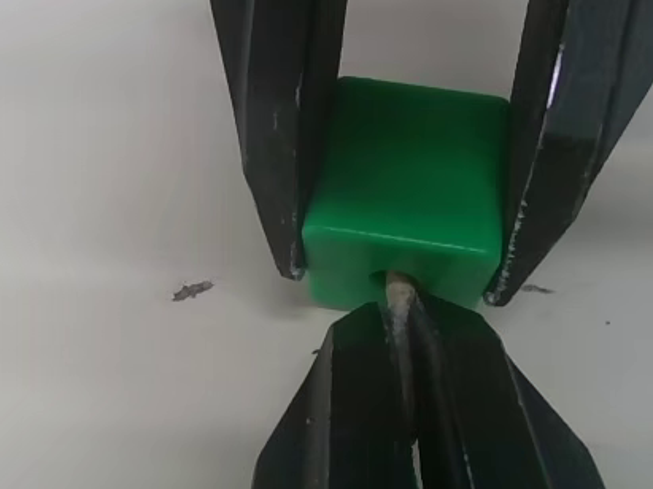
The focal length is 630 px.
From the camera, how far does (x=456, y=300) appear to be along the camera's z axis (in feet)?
0.311

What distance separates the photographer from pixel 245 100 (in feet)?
0.266

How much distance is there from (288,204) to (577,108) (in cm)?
3.9

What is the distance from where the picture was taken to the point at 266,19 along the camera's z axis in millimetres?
78

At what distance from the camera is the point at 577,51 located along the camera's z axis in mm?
73

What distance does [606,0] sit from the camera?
7.1cm

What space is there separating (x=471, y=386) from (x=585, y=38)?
43 millimetres

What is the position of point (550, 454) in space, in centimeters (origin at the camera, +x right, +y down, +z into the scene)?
(2.3, 2.2, 6.3)

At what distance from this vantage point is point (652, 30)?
0.072 m

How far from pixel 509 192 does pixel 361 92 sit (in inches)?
1.17

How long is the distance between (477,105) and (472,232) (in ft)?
0.084

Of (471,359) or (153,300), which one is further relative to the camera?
(153,300)

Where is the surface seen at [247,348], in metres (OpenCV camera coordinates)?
(-0.013, 0.018, 0.106)

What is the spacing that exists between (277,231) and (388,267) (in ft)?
0.056

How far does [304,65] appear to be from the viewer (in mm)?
80

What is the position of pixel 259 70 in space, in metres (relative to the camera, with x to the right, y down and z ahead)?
(-0.008, -0.022, 0.080)

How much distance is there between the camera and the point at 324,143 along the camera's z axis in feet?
0.311

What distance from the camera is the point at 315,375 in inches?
3.10

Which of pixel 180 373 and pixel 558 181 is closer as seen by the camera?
pixel 558 181
